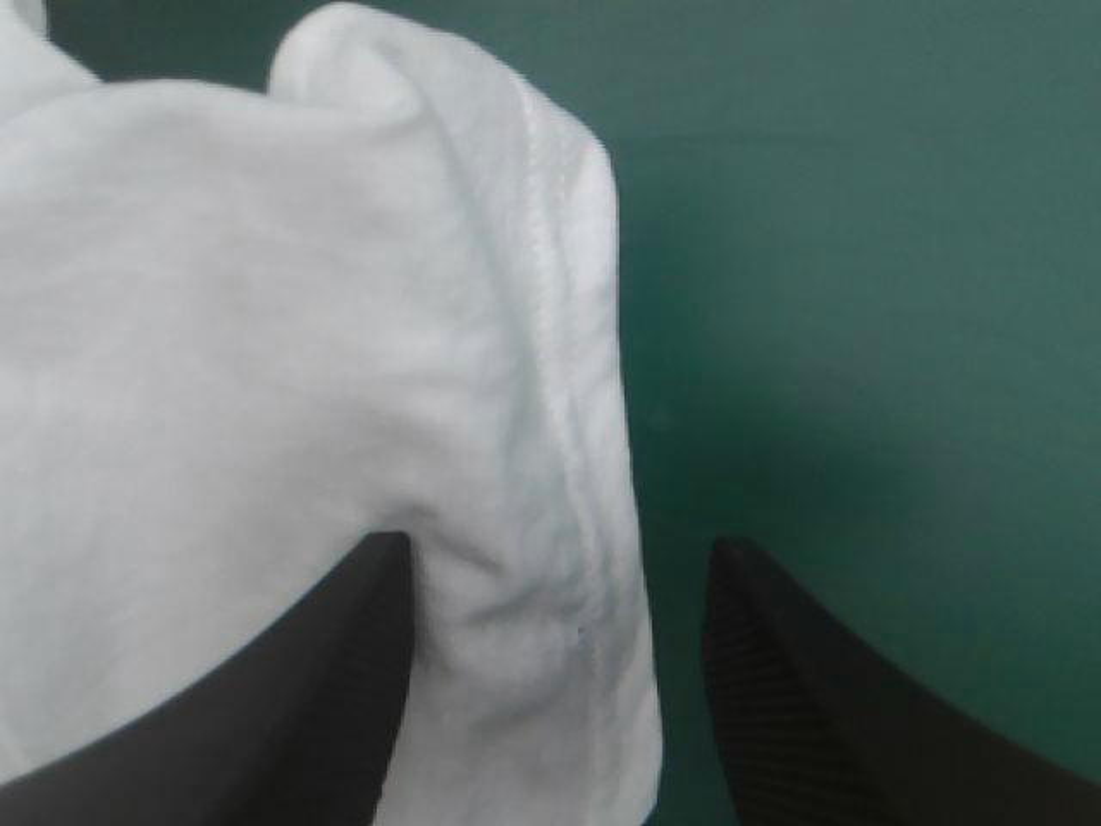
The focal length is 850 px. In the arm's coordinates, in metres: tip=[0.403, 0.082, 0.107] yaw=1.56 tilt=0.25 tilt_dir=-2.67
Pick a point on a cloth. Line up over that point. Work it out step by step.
Cloth: at (307, 314)
Going straight down, the gripper lands at: (560, 583)
Offset right in the image ≈ -0.038 m
Offset up in the image ≈ 0.040 m
Image right, in the arm's axes = (cos(yaw), sin(yaw)) = (cos(1.56), sin(1.56)) = (0.011, 1.000)
Image up, in the arm's axes = (-sin(yaw), cos(yaw)) = (-1.000, 0.011)
Move = offset right × image right + offset up × image up = -0.038 × (0.011, 1.000) + 0.040 × (-1.000, 0.011) = (-0.040, -0.038) m
Goal = tip + move = (0.403, 0.082) + (-0.040, -0.038) = (0.363, 0.044) m
Distance to move = √((-0.040)² + (-0.038)²) = 0.055 m
Lined up already (within 0.02 m)? 0.055 ≥ 0.02, so no
